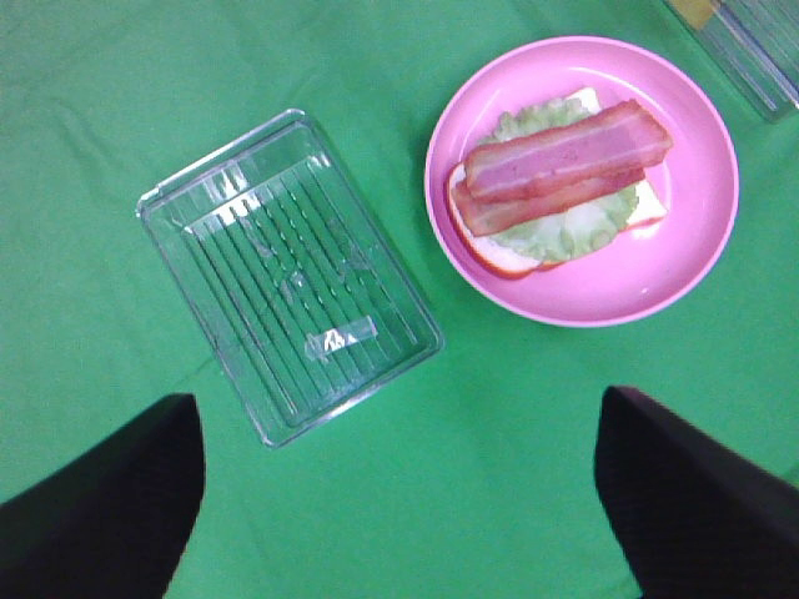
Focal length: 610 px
Question: Am I, at my fingertips, closer than 200 millimetres to the bacon @ (619, 140)?
Answer: No

Question: Could you work out how far sideways the hand must move to line up with the pink plate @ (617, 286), in mm? Tell me briefly.
Answer: Estimate: 158 millimetres right.

Question: Estimate how much forward motion is left before the fingertips draw even with the pink plate. (Unit: mm) Tell me briefly.
Answer: Close to 297 millimetres.

